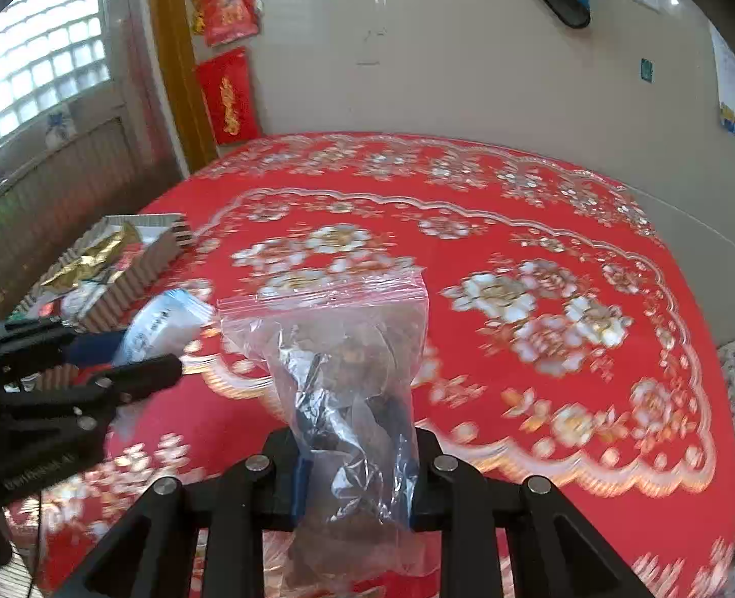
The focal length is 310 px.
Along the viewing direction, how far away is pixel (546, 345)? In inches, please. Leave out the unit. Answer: 7.7
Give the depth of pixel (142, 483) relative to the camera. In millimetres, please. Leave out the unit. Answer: 132
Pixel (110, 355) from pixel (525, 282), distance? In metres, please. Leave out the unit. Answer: 0.302
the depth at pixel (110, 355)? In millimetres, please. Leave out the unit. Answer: 128
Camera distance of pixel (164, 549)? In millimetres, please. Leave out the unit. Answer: 37
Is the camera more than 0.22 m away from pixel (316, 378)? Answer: no
